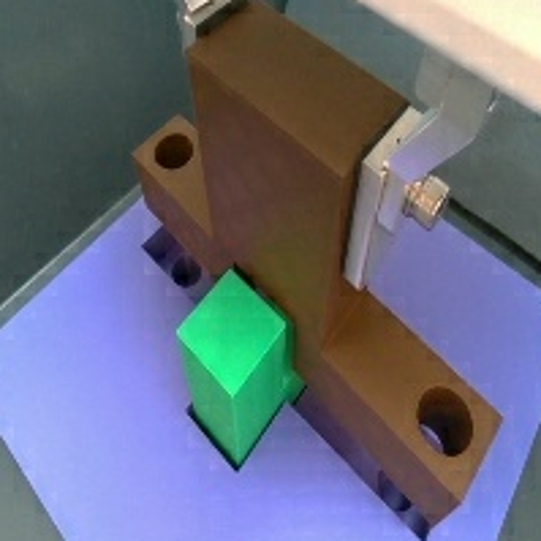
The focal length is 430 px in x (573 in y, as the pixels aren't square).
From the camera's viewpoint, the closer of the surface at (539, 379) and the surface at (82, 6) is the surface at (539, 379).
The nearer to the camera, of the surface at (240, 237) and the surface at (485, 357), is the surface at (240, 237).
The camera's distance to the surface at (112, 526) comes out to 0.177 metres.
